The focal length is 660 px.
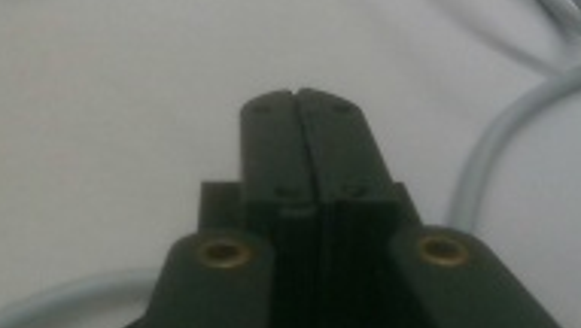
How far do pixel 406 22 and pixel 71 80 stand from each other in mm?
134

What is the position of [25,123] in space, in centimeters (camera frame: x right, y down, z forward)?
(-9.2, -1.4, 22.3)

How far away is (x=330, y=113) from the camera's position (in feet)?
0.36

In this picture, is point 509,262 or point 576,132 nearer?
point 509,262

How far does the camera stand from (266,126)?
0.10 meters

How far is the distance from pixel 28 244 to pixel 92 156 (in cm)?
3.6

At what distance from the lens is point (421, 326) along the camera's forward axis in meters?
0.07

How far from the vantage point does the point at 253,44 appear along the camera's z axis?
0.835 ft

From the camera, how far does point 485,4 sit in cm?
28.0

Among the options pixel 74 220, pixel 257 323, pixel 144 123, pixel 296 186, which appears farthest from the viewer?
pixel 144 123

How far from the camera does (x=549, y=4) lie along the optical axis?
0.918 feet

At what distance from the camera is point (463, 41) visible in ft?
0.87

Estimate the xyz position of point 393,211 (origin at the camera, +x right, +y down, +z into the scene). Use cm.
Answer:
(1.3, 0.6, 8.4)

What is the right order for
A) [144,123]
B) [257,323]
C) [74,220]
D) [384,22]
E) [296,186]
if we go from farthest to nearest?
[384,22] > [144,123] > [74,220] > [296,186] > [257,323]

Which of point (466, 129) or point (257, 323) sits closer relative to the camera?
point (257, 323)

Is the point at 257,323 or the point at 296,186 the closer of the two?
the point at 257,323

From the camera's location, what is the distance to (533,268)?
212 mm

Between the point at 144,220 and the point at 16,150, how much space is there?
5.2 cm

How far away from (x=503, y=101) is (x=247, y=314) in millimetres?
206

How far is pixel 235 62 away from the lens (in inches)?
9.77

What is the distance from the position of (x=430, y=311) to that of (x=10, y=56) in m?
0.22

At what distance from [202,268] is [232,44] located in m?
0.19

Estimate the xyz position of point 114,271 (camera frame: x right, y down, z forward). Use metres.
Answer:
(-0.052, 0.032, 0.194)
